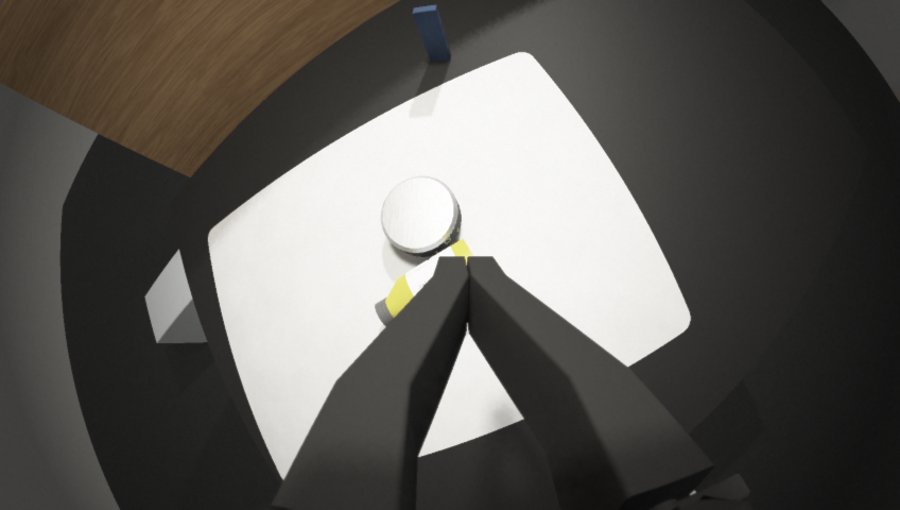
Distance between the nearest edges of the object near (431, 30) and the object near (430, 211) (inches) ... 7.7 inches
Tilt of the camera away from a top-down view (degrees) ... 14 degrees
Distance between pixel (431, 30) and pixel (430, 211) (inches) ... 9.4 inches
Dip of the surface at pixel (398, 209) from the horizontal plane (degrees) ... 0 degrees
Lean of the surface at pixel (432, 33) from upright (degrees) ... 0 degrees
